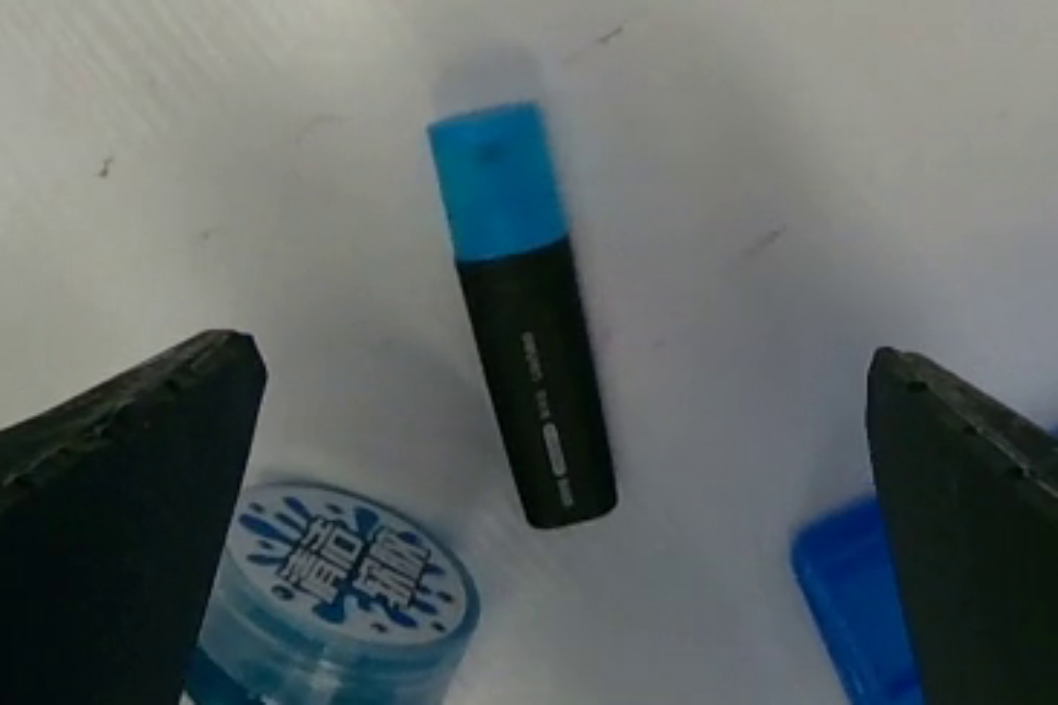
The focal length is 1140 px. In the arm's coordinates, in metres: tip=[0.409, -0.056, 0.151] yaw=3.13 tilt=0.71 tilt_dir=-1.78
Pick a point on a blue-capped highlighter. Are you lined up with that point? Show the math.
Blue-capped highlighter: at (521, 322)
Spot straight below the gripper: (495, 218)
Error right in the image ≈ 0.006 m
Error up in the image ≈ -0.026 m
Image right, in the arm's axes = (cos(yaw), sin(yaw)) = (cos(3.13), sin(3.13)) = (-1.000, 0.012)
Image up, in the arm's axes = (-sin(yaw), cos(yaw)) = (-0.012, -1.000)
Move = error right × image right + error up × image up = 0.006 × (-1.000, 0.012) + (-0.026) × (-0.012, -1.000) = (-0.006, 0.026) m
New position = tip + move = (0.409, -0.056) + (-0.006, 0.026) = (0.403, -0.030) m
Length of the move = √((-0.006)² + 0.026²) = 0.027 m
Lined up (within 0.02 m)? 0.027 ≥ 0.02, so no
